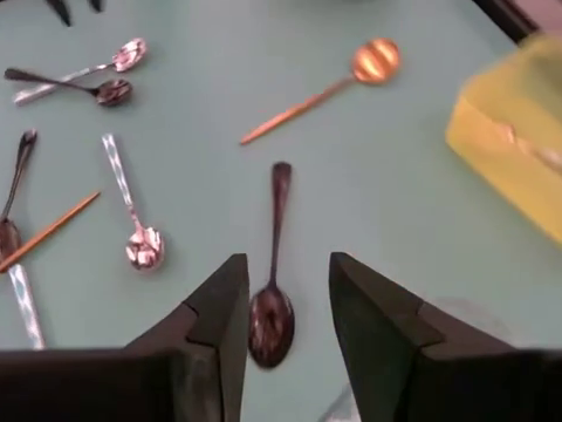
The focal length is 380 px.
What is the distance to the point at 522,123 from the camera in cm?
41.6

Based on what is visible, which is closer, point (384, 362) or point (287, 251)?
point (384, 362)

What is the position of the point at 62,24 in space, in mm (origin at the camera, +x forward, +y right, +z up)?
(495, -302, 258)

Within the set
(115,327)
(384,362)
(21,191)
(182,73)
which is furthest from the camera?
(182,73)

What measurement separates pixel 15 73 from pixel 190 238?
12.80 inches

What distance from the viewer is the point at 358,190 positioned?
392 millimetres

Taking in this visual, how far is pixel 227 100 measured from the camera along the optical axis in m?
0.439

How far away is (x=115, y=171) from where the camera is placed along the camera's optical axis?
1.303 feet

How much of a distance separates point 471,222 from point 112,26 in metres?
0.495

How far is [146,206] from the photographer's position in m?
0.385

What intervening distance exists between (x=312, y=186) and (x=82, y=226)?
24.1 cm

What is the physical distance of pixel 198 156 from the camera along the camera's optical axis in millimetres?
409

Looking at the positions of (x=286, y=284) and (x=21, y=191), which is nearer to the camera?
(x=286, y=284)

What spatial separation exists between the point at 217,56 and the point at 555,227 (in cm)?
39.7

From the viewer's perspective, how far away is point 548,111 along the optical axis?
1.376 feet

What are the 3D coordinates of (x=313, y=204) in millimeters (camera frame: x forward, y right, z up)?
(386, 31, 7)

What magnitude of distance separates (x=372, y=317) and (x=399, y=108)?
0.397 meters

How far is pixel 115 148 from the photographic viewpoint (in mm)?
408

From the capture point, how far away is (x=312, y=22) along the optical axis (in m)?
0.486

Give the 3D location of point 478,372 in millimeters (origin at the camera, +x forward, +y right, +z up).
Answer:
(48, 24, -19)

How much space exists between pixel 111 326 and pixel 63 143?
223 mm

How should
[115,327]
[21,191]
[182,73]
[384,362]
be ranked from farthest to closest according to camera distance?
[182,73] → [21,191] → [115,327] → [384,362]
